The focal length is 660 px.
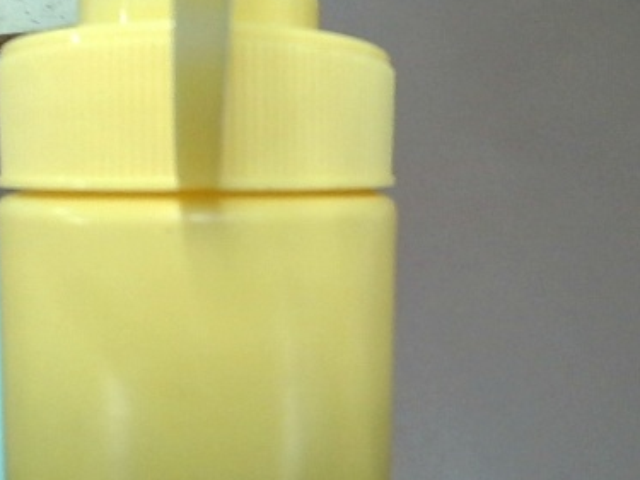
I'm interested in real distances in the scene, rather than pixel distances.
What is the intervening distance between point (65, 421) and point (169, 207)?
0.031 metres

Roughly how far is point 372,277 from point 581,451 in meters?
0.305

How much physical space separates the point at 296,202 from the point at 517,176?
1.229ft

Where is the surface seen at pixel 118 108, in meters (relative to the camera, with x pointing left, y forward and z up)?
(0.023, 0.074, 0.015)

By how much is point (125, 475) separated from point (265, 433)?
18mm

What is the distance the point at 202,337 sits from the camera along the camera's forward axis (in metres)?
0.077

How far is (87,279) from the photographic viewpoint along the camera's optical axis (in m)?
0.076

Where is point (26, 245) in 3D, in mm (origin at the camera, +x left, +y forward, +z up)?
(36, 79, -1)

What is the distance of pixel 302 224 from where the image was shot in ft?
0.261

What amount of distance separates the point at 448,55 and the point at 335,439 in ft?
1.433

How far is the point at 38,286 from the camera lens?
79mm

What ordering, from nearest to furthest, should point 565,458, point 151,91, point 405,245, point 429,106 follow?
point 151,91 → point 565,458 → point 405,245 → point 429,106

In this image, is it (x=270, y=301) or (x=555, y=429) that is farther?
(x=555, y=429)

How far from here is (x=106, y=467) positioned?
0.080m

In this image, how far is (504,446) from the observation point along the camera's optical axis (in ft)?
1.143

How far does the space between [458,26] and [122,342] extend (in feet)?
1.544

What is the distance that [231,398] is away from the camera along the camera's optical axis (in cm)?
7.9

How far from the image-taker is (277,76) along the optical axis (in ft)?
0.252

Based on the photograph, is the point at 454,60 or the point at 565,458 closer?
the point at 565,458

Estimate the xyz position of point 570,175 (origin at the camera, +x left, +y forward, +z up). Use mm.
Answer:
(-157, 429, 41)

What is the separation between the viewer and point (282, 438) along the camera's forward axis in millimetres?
82

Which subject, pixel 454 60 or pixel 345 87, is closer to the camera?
pixel 345 87

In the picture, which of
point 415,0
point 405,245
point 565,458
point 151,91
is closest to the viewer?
point 151,91
